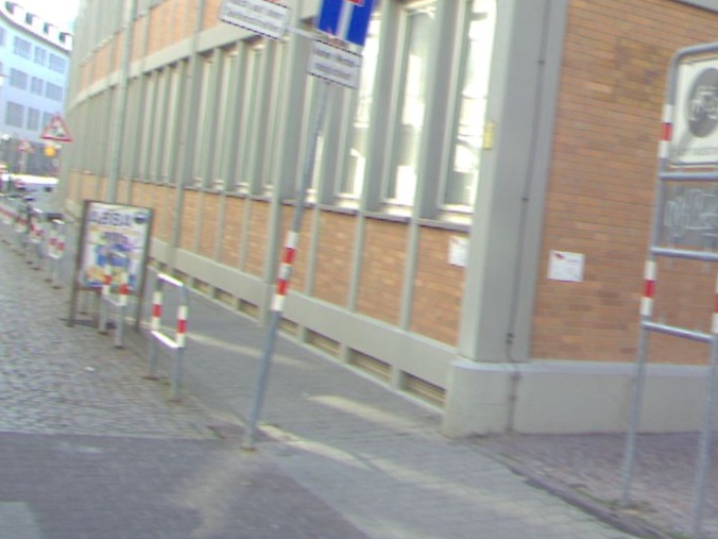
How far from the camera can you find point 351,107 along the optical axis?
11.2m

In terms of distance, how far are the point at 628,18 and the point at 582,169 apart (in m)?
1.22

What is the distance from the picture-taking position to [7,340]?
408 inches

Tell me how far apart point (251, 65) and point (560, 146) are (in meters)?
7.58

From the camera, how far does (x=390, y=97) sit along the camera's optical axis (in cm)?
1009

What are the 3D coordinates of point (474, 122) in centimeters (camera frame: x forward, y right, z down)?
(851, 93, -115)

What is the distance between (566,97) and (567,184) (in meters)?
0.65

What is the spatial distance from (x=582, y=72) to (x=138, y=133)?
595 inches

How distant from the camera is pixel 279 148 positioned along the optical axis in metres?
12.5

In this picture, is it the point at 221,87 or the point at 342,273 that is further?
the point at 221,87

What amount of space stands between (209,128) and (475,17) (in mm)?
8045

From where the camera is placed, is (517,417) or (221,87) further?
(221,87)

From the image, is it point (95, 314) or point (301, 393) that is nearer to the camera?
point (301, 393)

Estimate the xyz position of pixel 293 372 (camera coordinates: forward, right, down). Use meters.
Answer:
(9.82, -0.54, 0.89)

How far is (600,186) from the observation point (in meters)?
8.08

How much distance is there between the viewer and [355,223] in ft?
34.2

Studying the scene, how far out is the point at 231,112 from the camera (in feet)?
48.8

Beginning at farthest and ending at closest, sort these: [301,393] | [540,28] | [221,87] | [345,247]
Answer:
[221,87] > [345,247] > [301,393] > [540,28]

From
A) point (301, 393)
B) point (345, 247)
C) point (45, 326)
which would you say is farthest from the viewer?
point (45, 326)

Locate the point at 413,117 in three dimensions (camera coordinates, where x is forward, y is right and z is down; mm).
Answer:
(9602, 502, -1325)

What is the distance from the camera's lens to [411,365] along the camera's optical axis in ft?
29.0

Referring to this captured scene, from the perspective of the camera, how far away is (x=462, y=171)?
8.78 m

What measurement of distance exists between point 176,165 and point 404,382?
10275 mm
